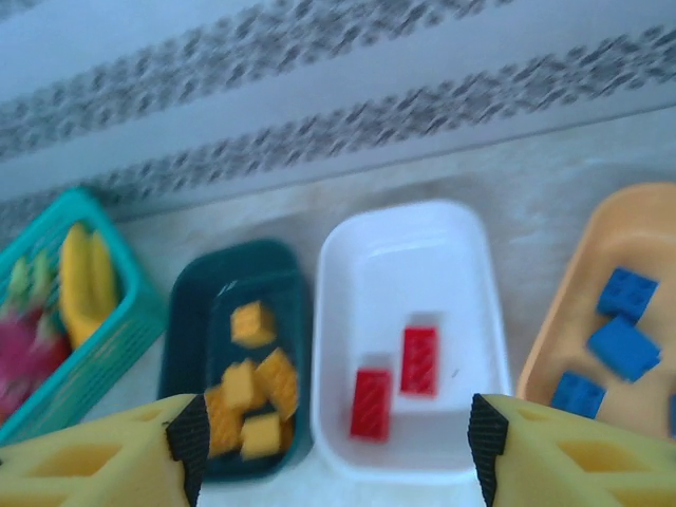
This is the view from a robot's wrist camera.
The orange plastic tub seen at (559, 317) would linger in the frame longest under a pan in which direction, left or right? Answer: Right.
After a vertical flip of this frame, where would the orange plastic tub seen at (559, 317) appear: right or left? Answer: Right.
